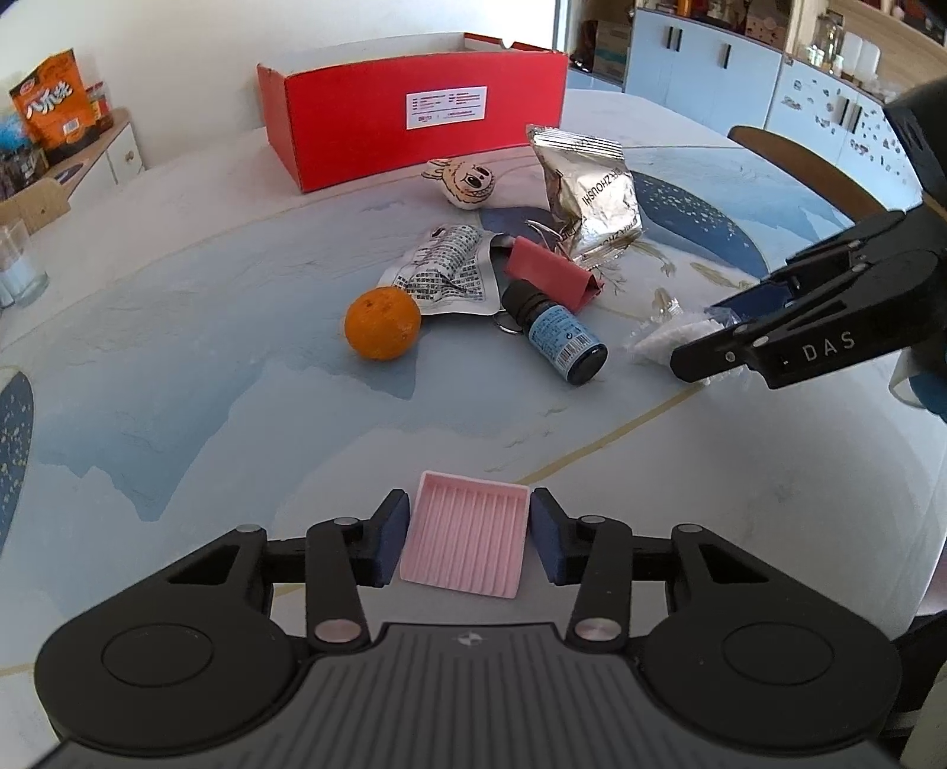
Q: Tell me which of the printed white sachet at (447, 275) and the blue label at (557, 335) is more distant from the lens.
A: the printed white sachet
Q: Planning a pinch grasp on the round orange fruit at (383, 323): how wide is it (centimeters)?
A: around 3.6 cm
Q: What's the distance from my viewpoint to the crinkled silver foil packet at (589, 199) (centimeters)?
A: around 25.4 cm
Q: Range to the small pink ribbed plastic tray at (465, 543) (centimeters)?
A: around 14.8 cm
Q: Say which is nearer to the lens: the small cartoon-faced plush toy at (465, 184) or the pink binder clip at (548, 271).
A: the pink binder clip
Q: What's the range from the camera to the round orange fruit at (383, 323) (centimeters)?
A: around 19.5 cm
